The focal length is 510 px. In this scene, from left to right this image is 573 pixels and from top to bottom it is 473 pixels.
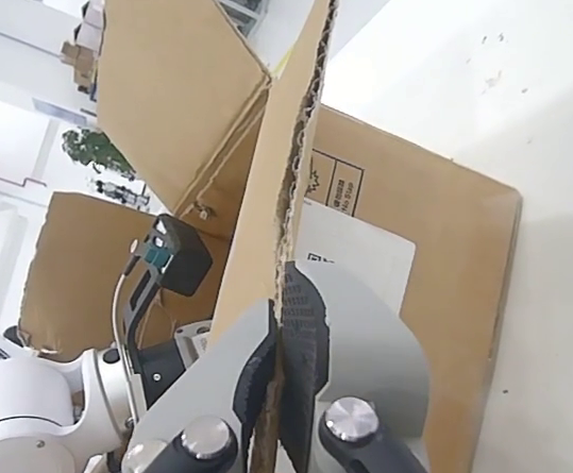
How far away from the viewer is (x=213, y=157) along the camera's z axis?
0.380 m

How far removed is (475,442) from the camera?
259 millimetres

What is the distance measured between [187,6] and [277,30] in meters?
4.308

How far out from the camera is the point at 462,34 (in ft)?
1.359

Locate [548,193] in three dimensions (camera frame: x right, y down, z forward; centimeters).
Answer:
(14.1, -2.4, 27.8)

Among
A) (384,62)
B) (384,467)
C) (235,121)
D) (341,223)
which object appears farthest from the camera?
(384,62)

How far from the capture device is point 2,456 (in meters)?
0.321

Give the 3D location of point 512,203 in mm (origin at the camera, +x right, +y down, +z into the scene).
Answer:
(125, -19, 286)

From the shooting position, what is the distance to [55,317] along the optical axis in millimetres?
411

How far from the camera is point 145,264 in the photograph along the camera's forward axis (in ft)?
1.214

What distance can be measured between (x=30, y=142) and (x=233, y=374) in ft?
28.041

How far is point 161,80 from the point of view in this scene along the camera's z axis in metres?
0.366

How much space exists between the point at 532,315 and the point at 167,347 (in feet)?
0.883

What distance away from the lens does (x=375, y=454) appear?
3.01 inches

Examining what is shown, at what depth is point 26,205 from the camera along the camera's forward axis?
7.698 meters

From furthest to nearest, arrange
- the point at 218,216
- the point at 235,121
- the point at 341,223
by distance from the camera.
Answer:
1. the point at 218,216
2. the point at 235,121
3. the point at 341,223

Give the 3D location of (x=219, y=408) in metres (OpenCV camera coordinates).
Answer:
(-0.013, 0.032, 0.093)

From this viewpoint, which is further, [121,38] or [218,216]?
[218,216]

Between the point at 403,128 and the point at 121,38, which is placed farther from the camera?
the point at 403,128

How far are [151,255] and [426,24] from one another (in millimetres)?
323

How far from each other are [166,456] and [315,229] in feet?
0.540

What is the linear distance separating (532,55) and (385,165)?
149 mm
